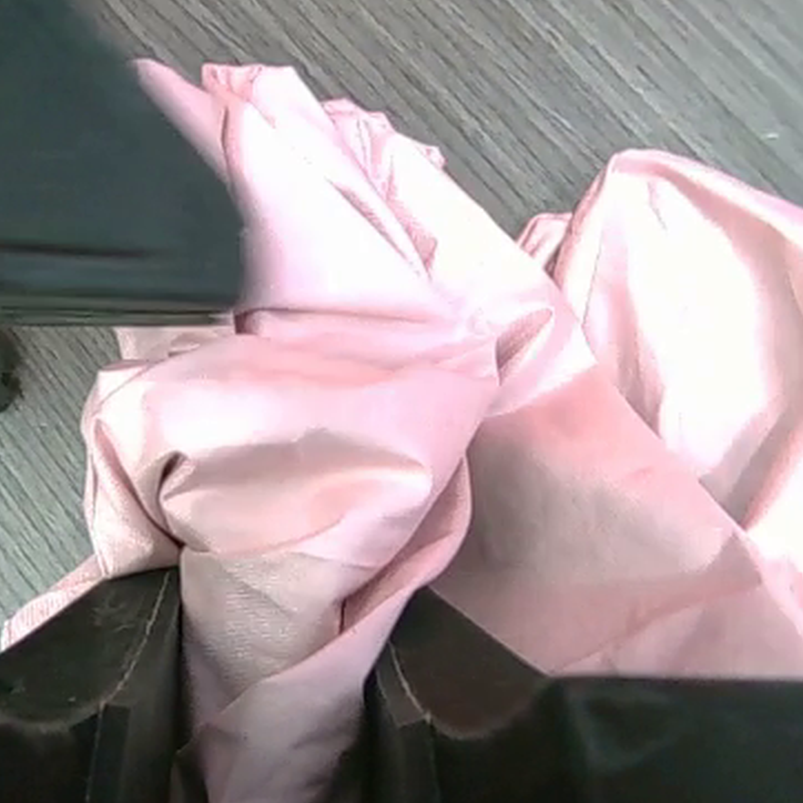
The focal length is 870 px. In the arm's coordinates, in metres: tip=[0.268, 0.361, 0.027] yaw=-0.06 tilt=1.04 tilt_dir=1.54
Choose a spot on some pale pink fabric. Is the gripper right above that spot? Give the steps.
Pale pink fabric: pixel (671, 431)
Where the gripper would land: (275, 534)
Offset right in the image ≈ 0.067 m
Offset up in the image ≈ 0.017 m
Image right, in the arm's axes = (cos(yaw), sin(yaw)) = (cos(-0.06), sin(-0.06)) = (0.998, -0.060)
Image up, in the arm's axes = (-sin(yaw), cos(yaw)) = (0.060, 0.998)
Move = offset right * image right + offset up * image up = 0.067 * (0.998, -0.060) + 0.017 * (0.060, 0.998) = (0.068, 0.013) m
Goal = tip + move = (0.268, 0.361) + (0.068, 0.013) = (0.336, 0.374) m
Distance to move = sqrt(0.068^2 + 0.013^2) = 0.069 m
Lined up (within 0.02 m)? 0.069 >= 0.02, so no
